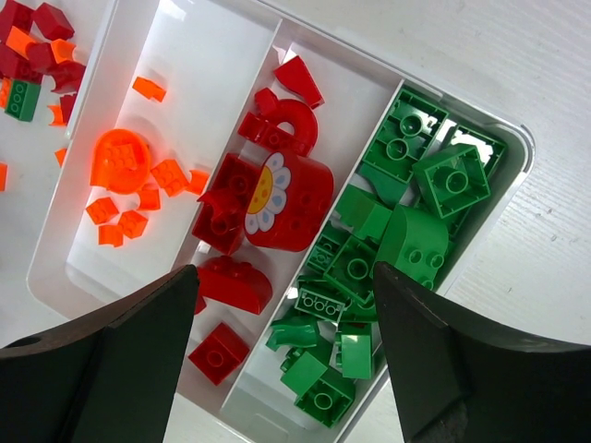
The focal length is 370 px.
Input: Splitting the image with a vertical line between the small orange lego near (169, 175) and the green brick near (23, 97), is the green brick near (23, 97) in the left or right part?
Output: left
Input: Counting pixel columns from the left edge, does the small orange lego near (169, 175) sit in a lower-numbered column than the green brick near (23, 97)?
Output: no
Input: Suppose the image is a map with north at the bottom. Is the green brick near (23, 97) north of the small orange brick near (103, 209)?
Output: no
